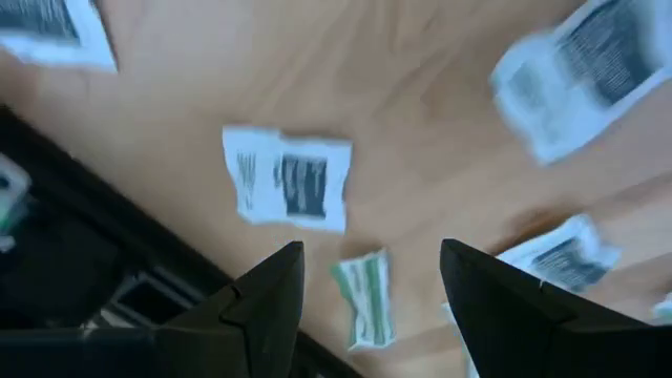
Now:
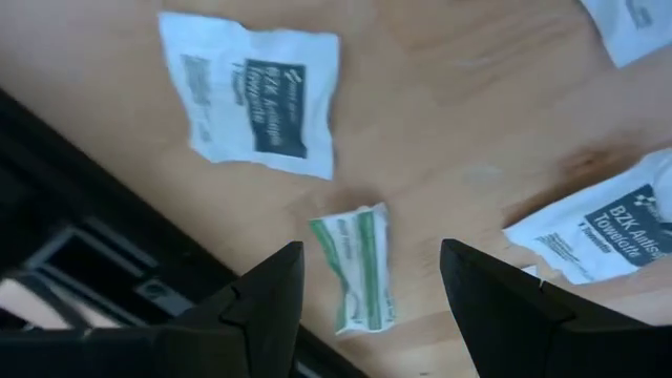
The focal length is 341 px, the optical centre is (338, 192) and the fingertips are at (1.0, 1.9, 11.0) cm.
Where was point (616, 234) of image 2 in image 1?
[557, 271]
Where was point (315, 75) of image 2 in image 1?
[334, 164]
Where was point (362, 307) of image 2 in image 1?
[369, 327]
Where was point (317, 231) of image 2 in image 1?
[334, 272]
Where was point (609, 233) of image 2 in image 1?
[552, 270]
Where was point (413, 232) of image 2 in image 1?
[408, 271]
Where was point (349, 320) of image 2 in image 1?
[358, 338]
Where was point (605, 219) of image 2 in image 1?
[548, 260]
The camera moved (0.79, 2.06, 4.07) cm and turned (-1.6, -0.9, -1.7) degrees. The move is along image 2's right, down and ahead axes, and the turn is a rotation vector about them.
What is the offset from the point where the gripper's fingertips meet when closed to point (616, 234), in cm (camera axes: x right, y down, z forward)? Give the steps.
Match in image 1: (557, 271)
Lens distortion: small
Without the rotation = (557, 271) rotated by (1.6, 0.9, 1.7) degrees = (561, 268)
Parallax in x = 561 - 616 = -55 px
Pixels from centre = 561 - 338 = 223 px
Depth = (focal length * move right - pixels from centre * move ahead) / parallax = (341 * 0.79 - 223 * 4.07) / (-55) = (269.39 - 907.61) / (-55) = -638.22 / (-55) = 11.6 cm
Right of the camera: about 9.6 cm
Down from the camera: about 1.5 cm
From the fingertips = (right, down, depth) - fingertips = (9.6, 1.5, 11.6) - (1.0, 1.9, 11.0) = (8.6, -0.4, 0.6) cm
Is that point where the fingertips would close? no
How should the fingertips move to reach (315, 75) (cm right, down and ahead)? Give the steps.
Match in image 1: (334, 164)
Lens distortion: small
Without the rotation = (334, 164) rotated by (1.6, 0.9, 1.7) degrees = (340, 154)
Parallax in y = 154 - 75 = 79 px
Pixels from centre = 154 - 192 = -38 px
Depth = (focal length * move down - pixels from centre * move ahead) / parallax = (341 * 2.06 - (-38) * 4.07) / 79 = (702.46 - (-154.66)) / 79 = 857.12 / 79 = 10.8 cm
Right of the camera = (x - centre x) * depth / focal length = (315 - 338) * 10.8 / 341 = -0.7 cm
Down from the camera = (y - centre y) * depth / focal length = (75 - 192) * 10.8 / 341 = -3.7 cm
From the fingertips = (right, down, depth) - fingertips = (-0.7, -3.7, 10.8) - (1.0, 1.9, 11.0) = (-1.7, -5.6, -0.2) cm
Is that point where the fingertips would close? no
